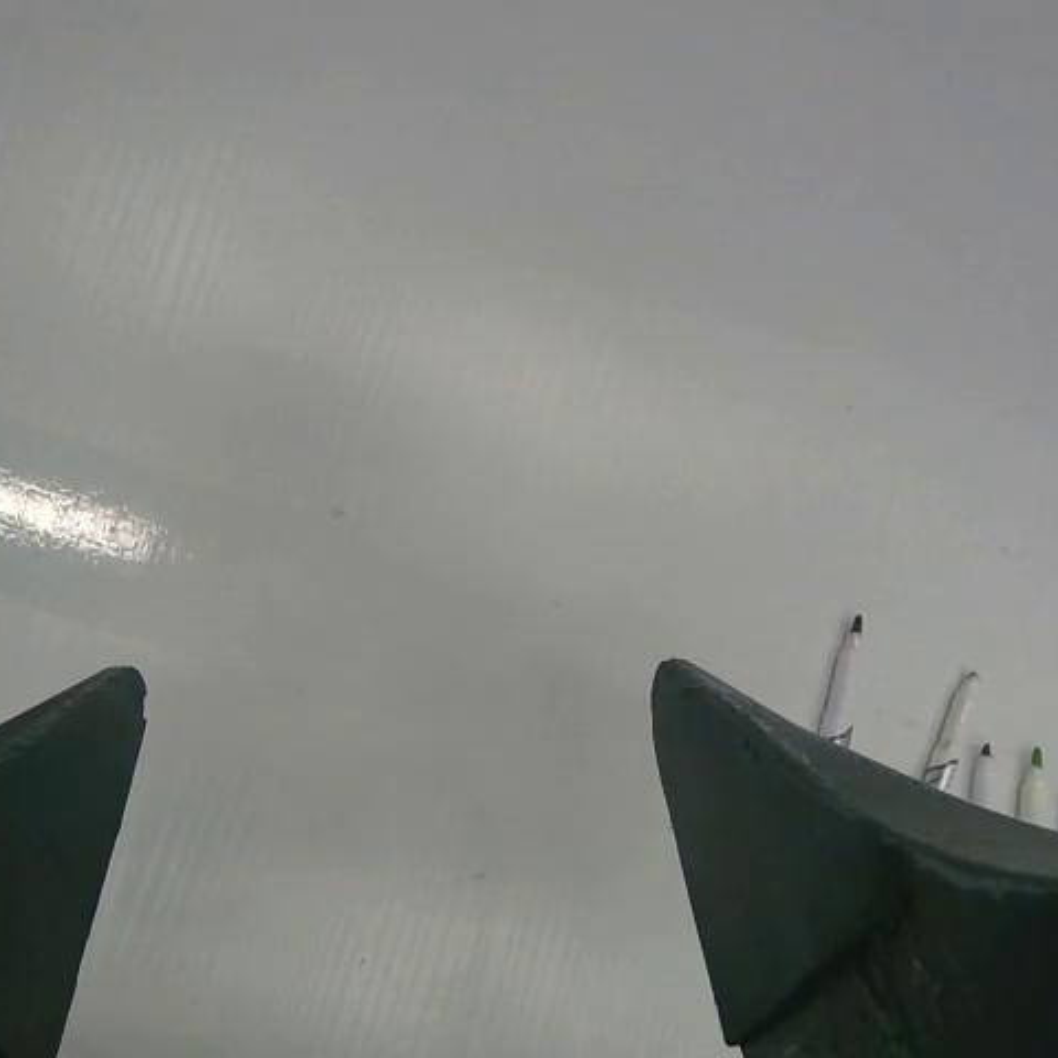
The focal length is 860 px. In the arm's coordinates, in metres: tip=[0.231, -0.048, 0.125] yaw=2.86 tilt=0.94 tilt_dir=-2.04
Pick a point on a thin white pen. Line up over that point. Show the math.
Thin white pen: pixel (944, 761)
Where the gripper would land: (320, 650)
Offset right in the picture ≈ 0.219 m
Offset up in the picture ≈ -0.042 m
Picture right, in the arm's axes = (cos(yaw), sin(yaw)) = (cos(2.86), sin(2.86)) = (-0.961, 0.278)
Picture up, in the arm's axes = (-sin(yaw), cos(yaw)) = (-0.278, -0.961)
Move = offset right · picture right + offset up · picture up = 0.219 · (-0.961, 0.278) + (-0.042) · (-0.278, -0.961) = (-0.199, 0.101) m
Target = tip + move = (0.231, -0.048) + (-0.199, 0.101) = (0.032, 0.053) m
Length of the move = √((-0.199)² + 0.101²) = 0.223 m
Lined up to begin with (within 0.02 m)? 0.223 ≥ 0.02, so no
